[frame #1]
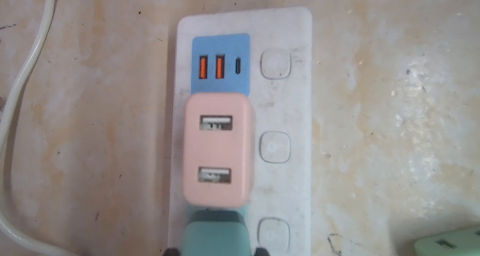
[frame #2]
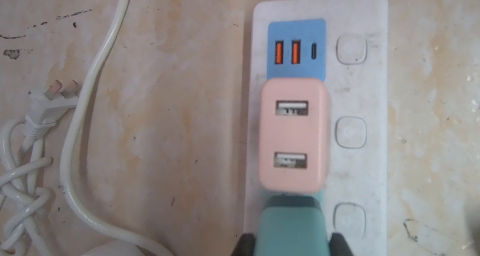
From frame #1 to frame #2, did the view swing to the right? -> no
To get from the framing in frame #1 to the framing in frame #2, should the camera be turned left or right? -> left
